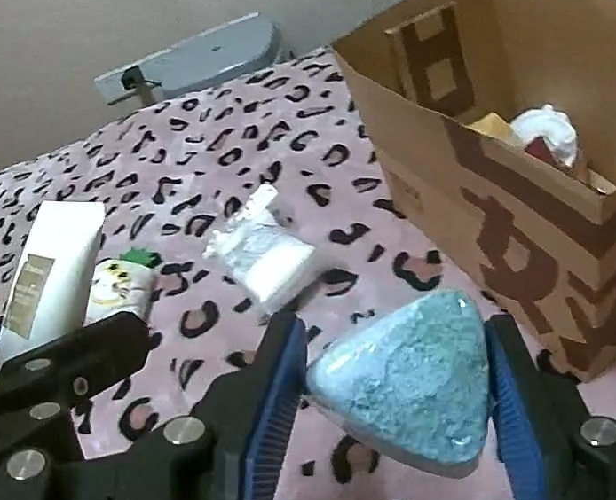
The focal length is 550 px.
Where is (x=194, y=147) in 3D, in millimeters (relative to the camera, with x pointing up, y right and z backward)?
(125, -143, -668)

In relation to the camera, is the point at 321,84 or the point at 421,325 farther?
the point at 321,84

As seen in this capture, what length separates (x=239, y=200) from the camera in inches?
21.10

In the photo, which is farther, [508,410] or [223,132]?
[223,132]

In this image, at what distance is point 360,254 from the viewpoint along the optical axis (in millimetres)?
426

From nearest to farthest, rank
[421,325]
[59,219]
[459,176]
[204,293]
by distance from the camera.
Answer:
[421,325], [59,219], [459,176], [204,293]

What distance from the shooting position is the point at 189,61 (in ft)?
3.830

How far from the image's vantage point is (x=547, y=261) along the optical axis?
0.258 meters

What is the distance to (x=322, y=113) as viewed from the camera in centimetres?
60.4

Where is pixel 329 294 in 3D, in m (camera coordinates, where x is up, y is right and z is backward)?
(-0.034, 0.016, -0.415)

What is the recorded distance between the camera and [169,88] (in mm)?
1093

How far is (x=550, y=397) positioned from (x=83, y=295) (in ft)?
0.410

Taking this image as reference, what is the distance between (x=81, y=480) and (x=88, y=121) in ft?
5.265

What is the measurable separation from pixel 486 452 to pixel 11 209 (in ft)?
2.419

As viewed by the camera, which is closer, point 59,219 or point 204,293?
point 59,219

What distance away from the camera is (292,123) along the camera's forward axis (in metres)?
0.615

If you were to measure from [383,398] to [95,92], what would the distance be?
61.13 inches

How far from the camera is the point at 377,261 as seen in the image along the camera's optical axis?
0.415 metres

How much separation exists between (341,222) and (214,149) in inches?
10.02

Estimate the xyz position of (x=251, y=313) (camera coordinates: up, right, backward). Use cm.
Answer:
(-5.0, -4.5, -42.7)

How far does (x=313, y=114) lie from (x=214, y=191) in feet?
0.484

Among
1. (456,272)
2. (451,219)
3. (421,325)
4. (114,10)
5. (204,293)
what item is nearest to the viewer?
(421,325)

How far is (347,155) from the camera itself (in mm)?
526
